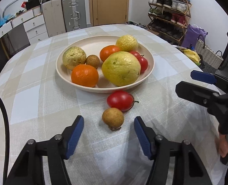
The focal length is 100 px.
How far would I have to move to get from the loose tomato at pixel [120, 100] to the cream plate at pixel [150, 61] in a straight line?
13.6 cm.
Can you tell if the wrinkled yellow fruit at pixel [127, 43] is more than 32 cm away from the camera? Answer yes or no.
No.
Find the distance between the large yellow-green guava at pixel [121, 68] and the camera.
14.8 cm.
